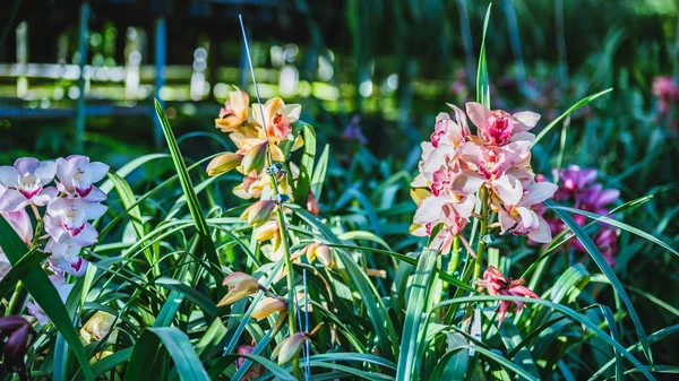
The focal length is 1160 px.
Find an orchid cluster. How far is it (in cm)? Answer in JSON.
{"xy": [261, 162], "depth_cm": 146.6}
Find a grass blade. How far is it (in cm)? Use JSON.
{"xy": [188, 188], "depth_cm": 146.7}
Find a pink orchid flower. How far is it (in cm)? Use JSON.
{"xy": [501, 124], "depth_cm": 144.0}
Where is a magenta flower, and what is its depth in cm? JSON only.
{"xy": [505, 289], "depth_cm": 142.8}
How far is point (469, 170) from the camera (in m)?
1.418
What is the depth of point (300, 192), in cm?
165.4
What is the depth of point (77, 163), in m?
1.422
